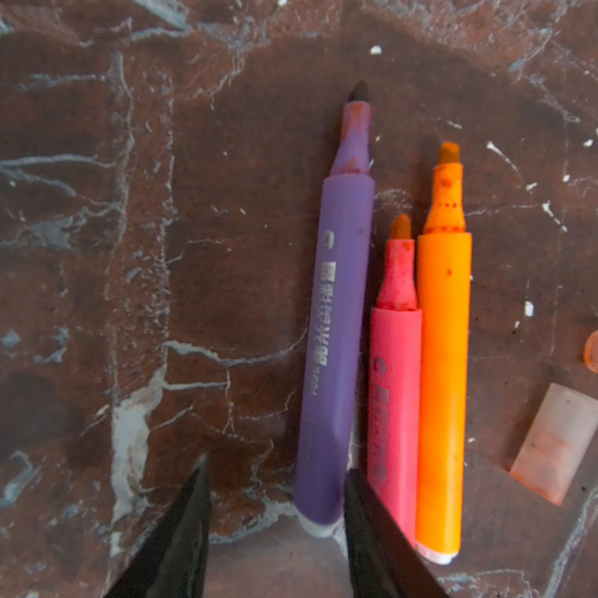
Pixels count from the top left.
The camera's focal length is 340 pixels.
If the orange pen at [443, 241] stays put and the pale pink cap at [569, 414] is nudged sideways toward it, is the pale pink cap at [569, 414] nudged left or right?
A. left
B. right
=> A
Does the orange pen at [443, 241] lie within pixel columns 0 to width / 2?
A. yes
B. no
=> B
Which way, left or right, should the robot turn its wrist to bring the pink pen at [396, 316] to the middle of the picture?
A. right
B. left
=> A
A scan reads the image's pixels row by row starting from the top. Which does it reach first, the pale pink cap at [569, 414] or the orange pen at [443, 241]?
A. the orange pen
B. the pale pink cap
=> A
